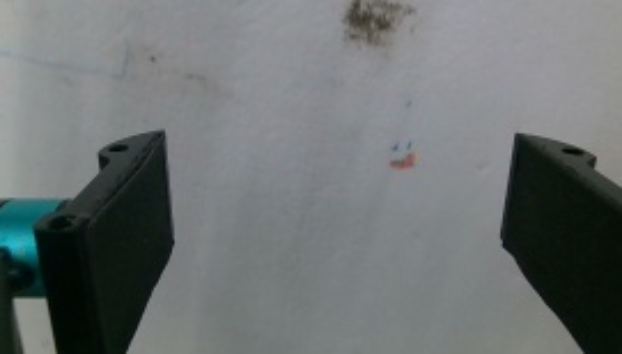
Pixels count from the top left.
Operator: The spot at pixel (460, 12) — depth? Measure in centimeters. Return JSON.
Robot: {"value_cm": 16.2}
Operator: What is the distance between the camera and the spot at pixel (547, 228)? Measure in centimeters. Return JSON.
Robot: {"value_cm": 9.3}
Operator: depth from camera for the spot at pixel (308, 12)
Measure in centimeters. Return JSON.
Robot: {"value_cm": 16.1}
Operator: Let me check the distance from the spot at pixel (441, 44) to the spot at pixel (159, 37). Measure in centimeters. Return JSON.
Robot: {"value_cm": 9.5}
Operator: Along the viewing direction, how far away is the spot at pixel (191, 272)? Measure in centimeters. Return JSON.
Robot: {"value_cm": 19.8}
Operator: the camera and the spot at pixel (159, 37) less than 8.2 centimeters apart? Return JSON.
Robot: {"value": false}
